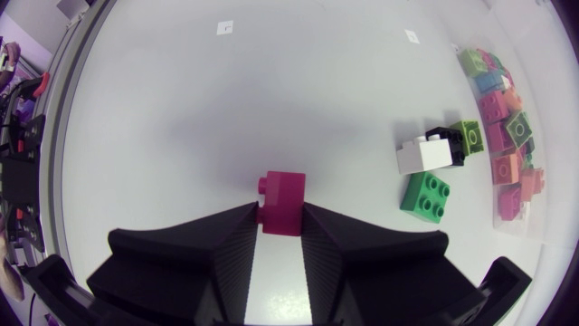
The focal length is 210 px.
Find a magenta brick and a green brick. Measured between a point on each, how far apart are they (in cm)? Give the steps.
Magenta brick: pixel (282, 203), depth ≈ 10.2 cm
Green brick: pixel (426, 196), depth ≈ 11.9 cm
Difference in the image plane ≈ 10.4 cm
Depth difference = 11.9 - 10.2 = 1.7 cm
Distance = √(difference in the image plane² + depth difference²) = √(10.4² + 1.7²) = 10.5 cm
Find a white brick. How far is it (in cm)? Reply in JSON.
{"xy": [423, 156], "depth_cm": 11.2}
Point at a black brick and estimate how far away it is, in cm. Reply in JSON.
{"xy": [445, 136], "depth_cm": 12.6}
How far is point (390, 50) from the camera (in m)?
0.162
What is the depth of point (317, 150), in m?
0.144
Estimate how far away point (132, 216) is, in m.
0.133
